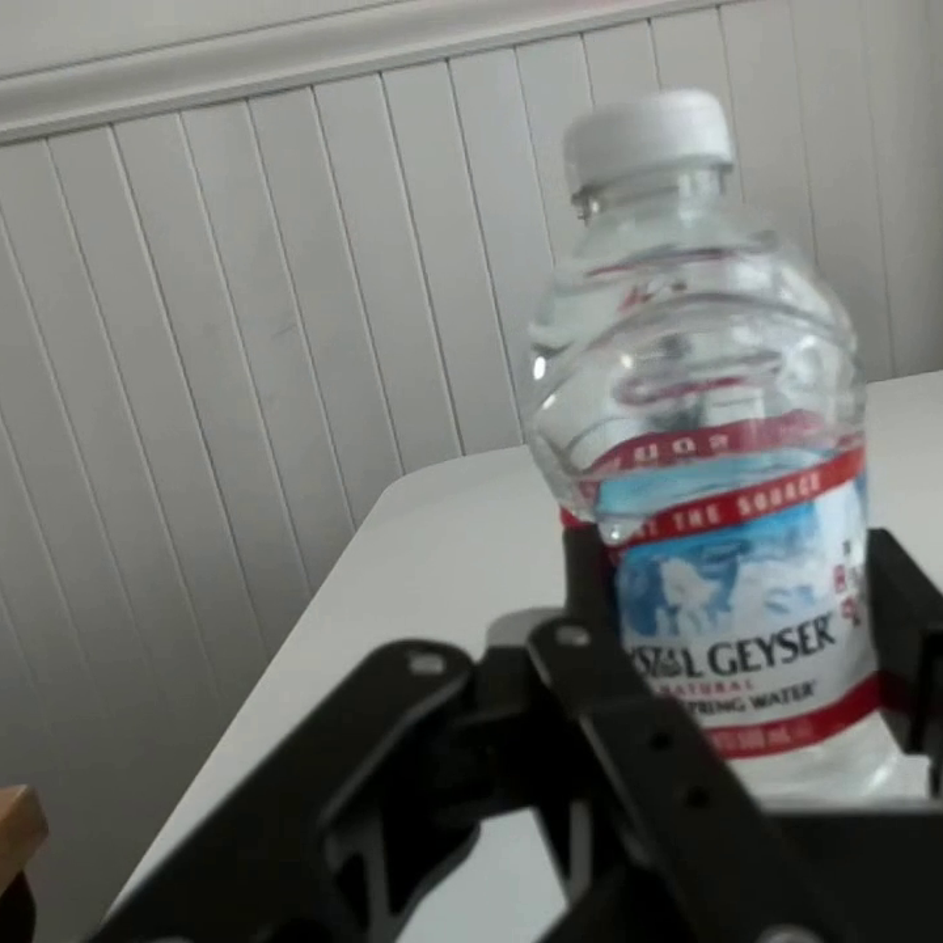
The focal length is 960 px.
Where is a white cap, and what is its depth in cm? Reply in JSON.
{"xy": [652, 132], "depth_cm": 16.0}
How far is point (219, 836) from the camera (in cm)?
8.9
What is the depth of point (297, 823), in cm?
9.1
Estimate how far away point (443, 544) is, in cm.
62.9
